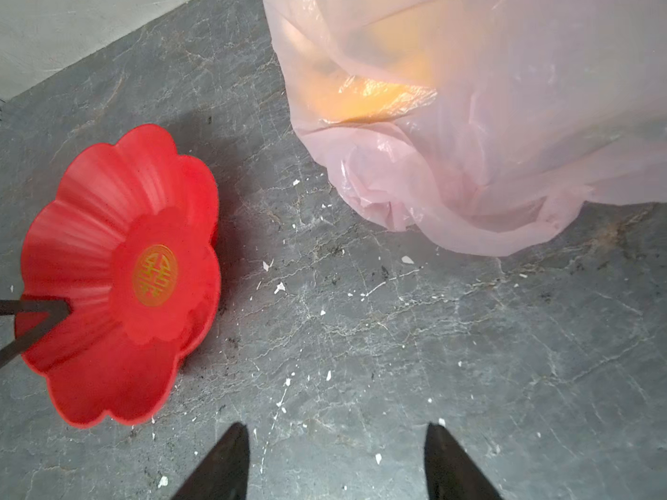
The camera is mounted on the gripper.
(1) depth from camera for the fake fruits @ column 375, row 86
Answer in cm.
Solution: The camera is 23.5 centimetres from the fake fruits @ column 375, row 86.
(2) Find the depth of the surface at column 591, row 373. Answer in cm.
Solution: Approximately 17.8 centimetres.
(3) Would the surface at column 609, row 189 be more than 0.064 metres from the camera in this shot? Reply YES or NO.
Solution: YES.
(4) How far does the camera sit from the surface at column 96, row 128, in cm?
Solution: Roughly 44.6 centimetres from the viewpoint.
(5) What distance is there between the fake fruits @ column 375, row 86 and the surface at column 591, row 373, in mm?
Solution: Approximately 221 millimetres.
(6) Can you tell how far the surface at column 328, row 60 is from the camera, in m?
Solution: 0.239 metres.
